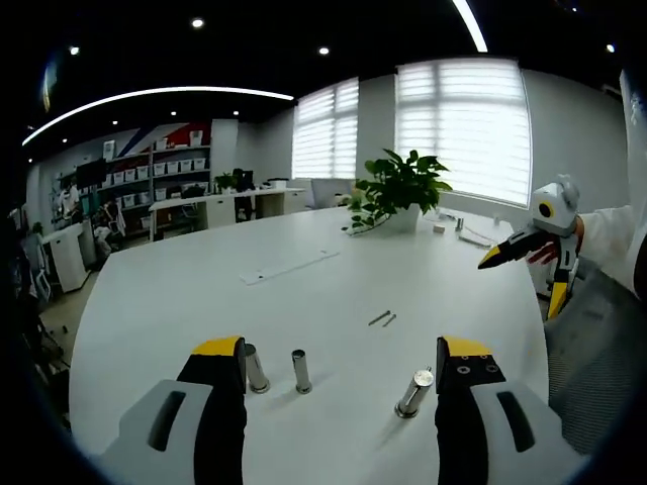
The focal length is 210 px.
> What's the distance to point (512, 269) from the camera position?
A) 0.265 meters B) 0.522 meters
B
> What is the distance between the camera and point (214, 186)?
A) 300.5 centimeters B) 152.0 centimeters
A
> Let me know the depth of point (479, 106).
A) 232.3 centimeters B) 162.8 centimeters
B
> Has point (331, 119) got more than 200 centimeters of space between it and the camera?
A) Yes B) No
A
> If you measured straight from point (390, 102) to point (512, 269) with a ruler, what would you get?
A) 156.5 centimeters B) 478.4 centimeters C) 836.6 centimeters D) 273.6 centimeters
D
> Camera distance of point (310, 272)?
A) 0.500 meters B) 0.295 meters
A
